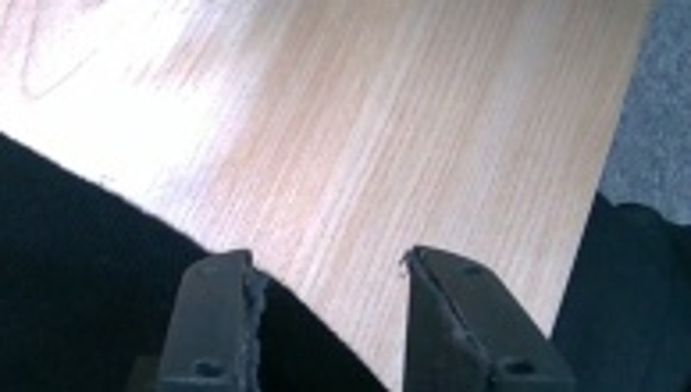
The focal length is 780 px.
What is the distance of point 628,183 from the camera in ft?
3.326

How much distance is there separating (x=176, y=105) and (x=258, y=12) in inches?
1.31

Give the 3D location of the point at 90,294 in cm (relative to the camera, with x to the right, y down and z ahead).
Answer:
(-5.5, 2.1, 16.1)

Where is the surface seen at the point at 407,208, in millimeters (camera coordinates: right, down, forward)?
(15, 3, 191)

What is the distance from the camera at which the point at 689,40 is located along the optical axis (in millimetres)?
1107

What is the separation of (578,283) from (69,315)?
6.90 inches

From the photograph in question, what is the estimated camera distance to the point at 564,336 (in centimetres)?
25.6

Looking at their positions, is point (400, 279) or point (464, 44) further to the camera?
point (464, 44)

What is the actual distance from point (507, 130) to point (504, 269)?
0.037m

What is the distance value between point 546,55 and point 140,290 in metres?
0.124

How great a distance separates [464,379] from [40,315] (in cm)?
10.7

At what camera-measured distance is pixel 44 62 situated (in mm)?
181

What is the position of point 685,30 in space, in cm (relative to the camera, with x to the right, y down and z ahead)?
(44.7, -21.7, 111.2)

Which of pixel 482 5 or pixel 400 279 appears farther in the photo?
pixel 482 5

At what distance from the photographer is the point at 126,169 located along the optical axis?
177 mm

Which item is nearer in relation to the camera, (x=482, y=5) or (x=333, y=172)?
(x=333, y=172)

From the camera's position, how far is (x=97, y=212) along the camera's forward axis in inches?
6.62

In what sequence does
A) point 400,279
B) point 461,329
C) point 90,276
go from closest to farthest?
point 461,329 < point 90,276 < point 400,279

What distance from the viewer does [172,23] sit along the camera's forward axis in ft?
0.631

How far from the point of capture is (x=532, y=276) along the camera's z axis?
0.192m

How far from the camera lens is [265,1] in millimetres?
200

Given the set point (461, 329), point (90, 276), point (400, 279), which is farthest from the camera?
point (400, 279)

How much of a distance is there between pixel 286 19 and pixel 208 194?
0.168 ft
